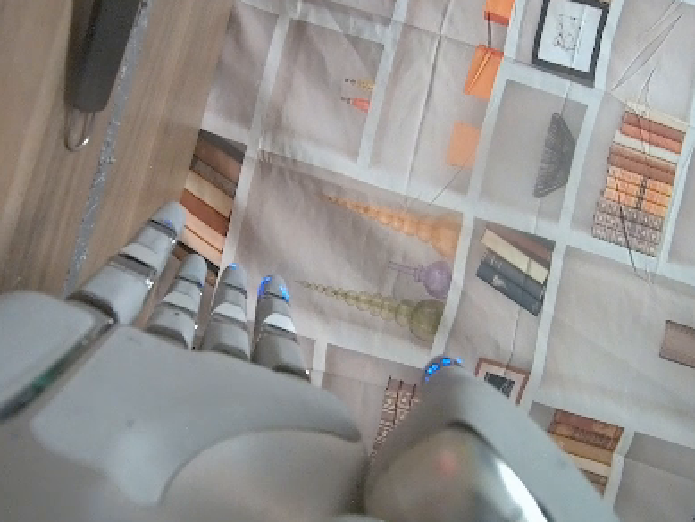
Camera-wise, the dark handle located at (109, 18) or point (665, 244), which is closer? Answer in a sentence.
Measured from the camera, the closer of the dark handle located at (109, 18) and point (665, 244) is the dark handle located at (109, 18).
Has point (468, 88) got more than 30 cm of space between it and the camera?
Yes.
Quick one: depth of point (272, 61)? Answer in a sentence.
The estimated depth of point (272, 61) from the camera is 52.0 cm.
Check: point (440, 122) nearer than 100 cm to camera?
Yes.
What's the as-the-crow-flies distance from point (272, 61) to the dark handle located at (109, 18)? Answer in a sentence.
The Euclidean distance from point (272, 61) to the dark handle located at (109, 18) measures 37.2 cm.
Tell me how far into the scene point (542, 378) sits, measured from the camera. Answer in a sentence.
The camera's distance to point (542, 378) comes out to 60.8 cm.
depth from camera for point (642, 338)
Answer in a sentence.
Point (642, 338) lies at roughly 64.3 cm from the camera.
